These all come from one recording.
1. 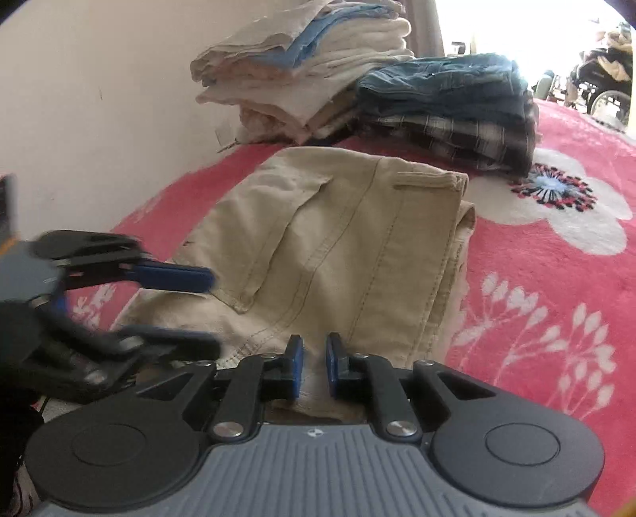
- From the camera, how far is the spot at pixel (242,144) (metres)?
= 0.499
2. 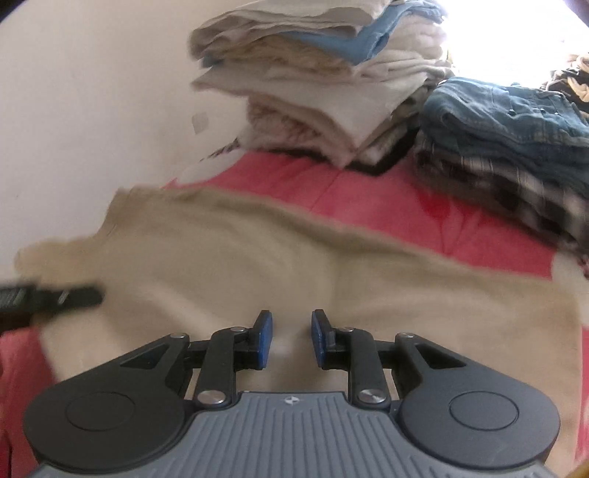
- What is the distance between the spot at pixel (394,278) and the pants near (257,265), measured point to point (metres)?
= 0.083
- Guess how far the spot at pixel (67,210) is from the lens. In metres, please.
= 0.737
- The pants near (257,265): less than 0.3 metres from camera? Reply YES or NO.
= YES
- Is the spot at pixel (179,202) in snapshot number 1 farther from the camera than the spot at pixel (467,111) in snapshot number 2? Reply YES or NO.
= YES
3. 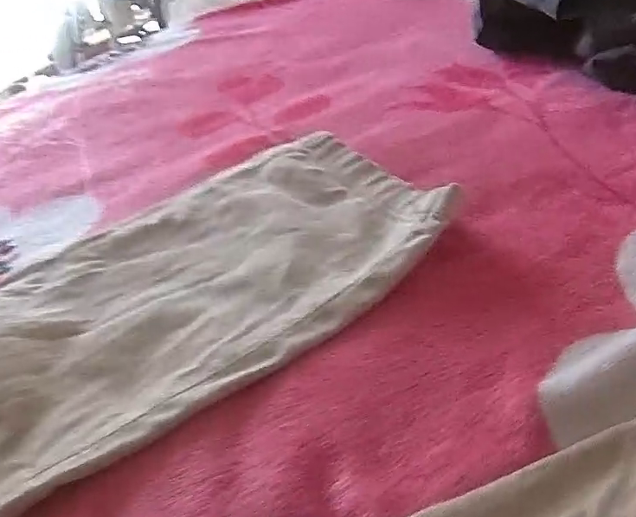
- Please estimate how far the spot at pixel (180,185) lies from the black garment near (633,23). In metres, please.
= 0.311
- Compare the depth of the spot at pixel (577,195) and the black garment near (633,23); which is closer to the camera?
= spot at pixel (577,195)
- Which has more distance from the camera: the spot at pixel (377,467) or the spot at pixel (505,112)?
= spot at pixel (505,112)
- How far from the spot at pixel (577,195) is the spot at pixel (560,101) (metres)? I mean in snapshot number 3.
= 0.117
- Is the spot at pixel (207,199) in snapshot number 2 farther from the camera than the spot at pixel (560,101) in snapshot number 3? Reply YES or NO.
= NO
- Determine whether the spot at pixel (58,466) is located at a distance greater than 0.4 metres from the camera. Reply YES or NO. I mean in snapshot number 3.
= NO
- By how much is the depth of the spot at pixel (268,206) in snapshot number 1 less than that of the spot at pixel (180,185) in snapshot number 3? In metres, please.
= 0.176
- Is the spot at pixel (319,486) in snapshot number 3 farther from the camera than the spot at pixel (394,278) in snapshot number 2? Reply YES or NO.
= YES
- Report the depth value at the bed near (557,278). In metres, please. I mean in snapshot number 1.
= 0.167
